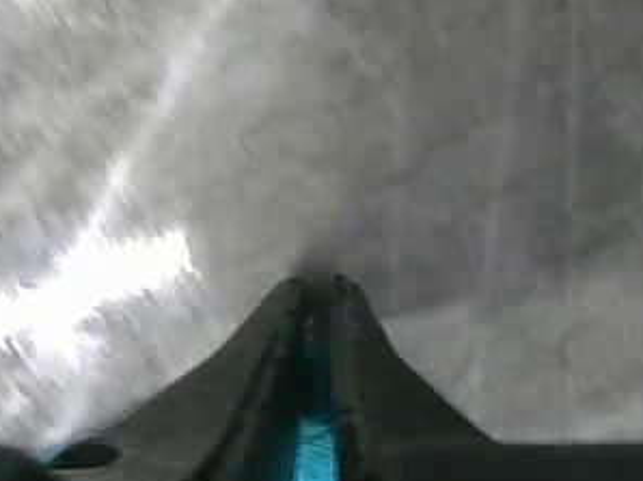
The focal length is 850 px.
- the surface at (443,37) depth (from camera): 130 mm
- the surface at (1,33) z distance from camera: 131 mm
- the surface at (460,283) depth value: 151 mm
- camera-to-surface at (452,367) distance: 159 mm
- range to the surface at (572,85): 134 mm
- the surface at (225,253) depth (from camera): 148 mm
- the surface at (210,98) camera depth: 135 mm
